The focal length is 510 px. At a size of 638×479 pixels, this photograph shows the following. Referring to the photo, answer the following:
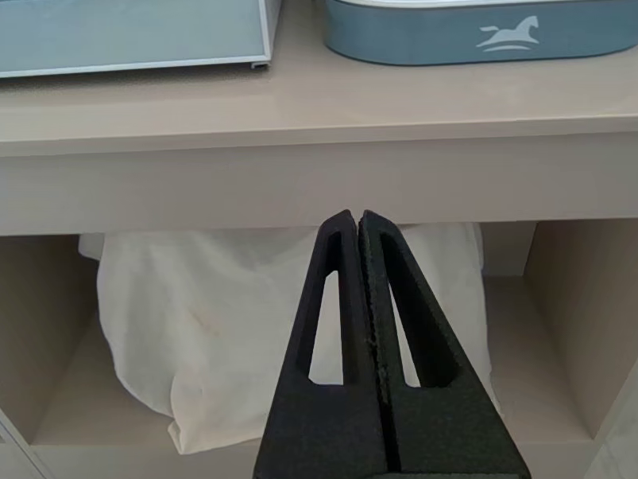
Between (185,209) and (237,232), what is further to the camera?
(237,232)

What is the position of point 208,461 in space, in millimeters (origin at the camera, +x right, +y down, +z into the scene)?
(-164, 326, 750)

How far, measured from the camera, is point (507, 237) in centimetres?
91.4

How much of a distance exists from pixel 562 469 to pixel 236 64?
0.72 metres

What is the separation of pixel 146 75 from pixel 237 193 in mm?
167

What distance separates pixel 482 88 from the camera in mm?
452

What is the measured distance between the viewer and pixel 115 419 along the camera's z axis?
765 mm

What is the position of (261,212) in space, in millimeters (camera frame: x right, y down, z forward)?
(-52, -24, 470)

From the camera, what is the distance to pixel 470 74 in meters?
0.48

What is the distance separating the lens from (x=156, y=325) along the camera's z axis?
0.69 metres

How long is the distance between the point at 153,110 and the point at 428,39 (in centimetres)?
25.8

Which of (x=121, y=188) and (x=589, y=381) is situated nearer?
(x=121, y=188)

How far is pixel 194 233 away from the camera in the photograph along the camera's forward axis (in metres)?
0.62

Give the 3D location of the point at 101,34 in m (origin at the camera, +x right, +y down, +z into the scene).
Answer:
(-0.199, -0.186, 0.473)

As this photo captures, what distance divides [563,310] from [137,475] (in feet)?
2.30

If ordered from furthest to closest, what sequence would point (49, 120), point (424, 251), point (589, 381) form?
point (589, 381)
point (424, 251)
point (49, 120)

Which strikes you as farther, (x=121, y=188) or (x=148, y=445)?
(x=148, y=445)

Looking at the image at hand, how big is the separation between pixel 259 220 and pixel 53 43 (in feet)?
0.82

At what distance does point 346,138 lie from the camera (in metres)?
0.41

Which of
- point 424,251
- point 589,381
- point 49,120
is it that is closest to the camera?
point 49,120

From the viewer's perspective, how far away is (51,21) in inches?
18.34

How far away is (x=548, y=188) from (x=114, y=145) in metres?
0.37

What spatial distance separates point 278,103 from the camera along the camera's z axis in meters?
0.45
